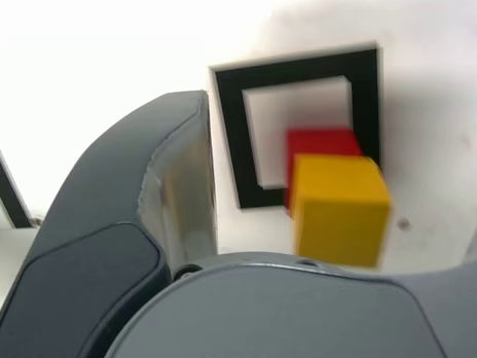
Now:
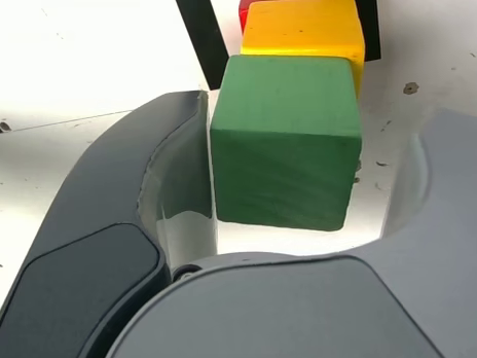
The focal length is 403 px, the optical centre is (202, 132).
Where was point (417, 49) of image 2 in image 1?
[410, 197]
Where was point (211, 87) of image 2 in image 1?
[242, 207]
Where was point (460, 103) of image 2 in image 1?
[442, 242]
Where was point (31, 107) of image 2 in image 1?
hidden
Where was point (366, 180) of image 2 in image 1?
hidden
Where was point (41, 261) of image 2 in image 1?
on the gripper
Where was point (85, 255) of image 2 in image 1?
on the gripper
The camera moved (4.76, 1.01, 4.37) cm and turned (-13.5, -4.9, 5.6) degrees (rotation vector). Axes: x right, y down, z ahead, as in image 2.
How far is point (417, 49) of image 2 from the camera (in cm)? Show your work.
Match in image 1: (410, 197)
Lens distortion: small
Without the rotation = (410, 197) rotated by (13.5, 4.9, -5.6) degrees = (456, 79)
Parallax in x = 456 - 417 = 39 px
Pixels from centre = 456 - 202 = 254 px
Depth = (focal length × move right - pixels from centre × move ahead) / parallax = (403 × 4.76 - 254 × 4.37) / 39 = (1918.28 - 1109.98) / 39 = 808.3 / 39 = 20.7 cm
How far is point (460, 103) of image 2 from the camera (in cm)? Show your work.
Match in image 1: (442, 242)
Lens distortion: small
Without the rotation = (442, 242) rotated by (13.5, 4.9, -5.6) degrees = (489, 122)
Parallax in x = 489 - 460 = 29 px
Pixels from centre = 489 - 202 = 287 px
Depth = (focal length × move right - pixels from centre × move ahead) / parallax = (403 × 4.76 - 287 × 4.37) / 29 = (1918.28 - 1254.19) / 29 = 664.09 / 29 = 22.9 cm
